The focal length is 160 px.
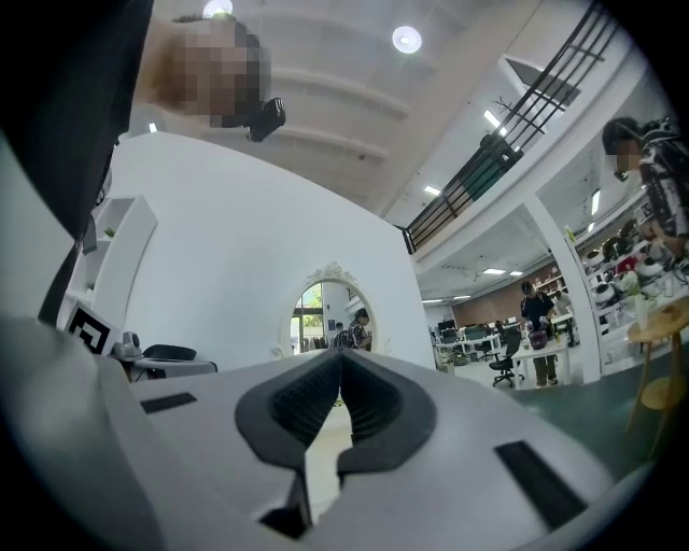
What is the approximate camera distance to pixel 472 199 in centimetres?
232.9

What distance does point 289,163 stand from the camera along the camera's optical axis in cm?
413.8

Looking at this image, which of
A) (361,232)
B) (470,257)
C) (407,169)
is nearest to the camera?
(361,232)

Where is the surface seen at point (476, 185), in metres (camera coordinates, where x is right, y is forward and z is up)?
(2.374, 2.215, 1.540)

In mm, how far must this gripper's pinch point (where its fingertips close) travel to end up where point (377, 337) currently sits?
831

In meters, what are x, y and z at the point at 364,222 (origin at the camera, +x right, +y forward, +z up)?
(0.169, 1.252, 0.395)

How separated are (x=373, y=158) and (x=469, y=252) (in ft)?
11.577

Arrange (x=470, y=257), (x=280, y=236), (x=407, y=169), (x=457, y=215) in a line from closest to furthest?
(x=280, y=236) < (x=457, y=215) < (x=470, y=257) < (x=407, y=169)

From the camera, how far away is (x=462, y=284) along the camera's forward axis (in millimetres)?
4894

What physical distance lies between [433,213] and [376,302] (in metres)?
3.187

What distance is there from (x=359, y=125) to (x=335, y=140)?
28.97 inches

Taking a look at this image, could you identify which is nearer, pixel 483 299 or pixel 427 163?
pixel 427 163

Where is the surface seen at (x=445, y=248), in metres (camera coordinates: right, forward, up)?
(1.947, 2.792, 0.457)

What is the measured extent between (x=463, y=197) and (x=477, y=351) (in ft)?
16.710

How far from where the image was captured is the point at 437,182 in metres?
3.951

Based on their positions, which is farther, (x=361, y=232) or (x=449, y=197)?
(x=449, y=197)

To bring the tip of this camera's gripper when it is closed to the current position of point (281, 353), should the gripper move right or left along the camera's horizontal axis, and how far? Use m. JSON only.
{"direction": "left", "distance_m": 0.273}

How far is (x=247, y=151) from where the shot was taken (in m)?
3.579

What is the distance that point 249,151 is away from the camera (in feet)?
11.821

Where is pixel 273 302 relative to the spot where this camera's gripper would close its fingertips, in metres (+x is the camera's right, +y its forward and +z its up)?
(-0.335, 0.656, -0.100)

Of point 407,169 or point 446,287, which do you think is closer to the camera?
point 407,169

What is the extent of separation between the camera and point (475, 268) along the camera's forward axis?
3877mm

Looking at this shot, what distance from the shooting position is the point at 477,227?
214.2 cm

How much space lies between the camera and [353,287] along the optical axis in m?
0.943

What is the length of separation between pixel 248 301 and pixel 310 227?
597mm

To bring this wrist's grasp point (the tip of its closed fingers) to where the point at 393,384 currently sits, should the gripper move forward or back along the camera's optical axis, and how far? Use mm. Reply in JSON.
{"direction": "back", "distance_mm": 42}

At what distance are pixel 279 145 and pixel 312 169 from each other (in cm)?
118.2
